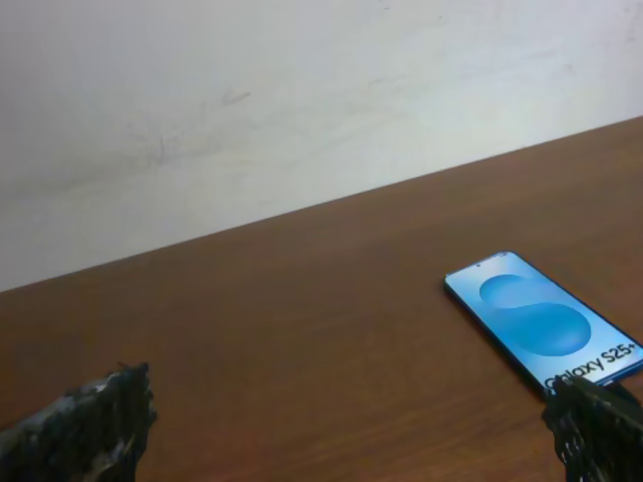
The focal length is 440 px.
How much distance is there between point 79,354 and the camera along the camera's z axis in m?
0.460

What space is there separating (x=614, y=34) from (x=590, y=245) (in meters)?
0.363

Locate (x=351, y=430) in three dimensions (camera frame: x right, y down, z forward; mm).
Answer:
(21, 127, 290)

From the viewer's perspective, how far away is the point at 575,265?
0.368 meters

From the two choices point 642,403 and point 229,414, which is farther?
point 229,414

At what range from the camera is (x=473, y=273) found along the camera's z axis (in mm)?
383

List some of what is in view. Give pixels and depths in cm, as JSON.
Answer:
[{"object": "pale wall", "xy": [264, 93], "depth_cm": 55.9}]

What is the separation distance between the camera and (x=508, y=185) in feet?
1.744

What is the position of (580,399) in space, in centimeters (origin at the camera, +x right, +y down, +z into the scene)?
(5.2, 3.2, 8.3)

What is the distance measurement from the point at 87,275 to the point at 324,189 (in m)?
0.349

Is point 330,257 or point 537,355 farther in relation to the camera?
point 330,257

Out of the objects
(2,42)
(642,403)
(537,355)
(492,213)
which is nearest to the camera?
(642,403)

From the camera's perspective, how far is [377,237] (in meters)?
0.505

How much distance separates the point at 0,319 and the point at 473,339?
0.579 m

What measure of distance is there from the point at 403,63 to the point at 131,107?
1.134ft

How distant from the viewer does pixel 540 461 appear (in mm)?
235

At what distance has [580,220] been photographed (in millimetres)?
424

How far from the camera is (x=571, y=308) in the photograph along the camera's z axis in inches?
12.34
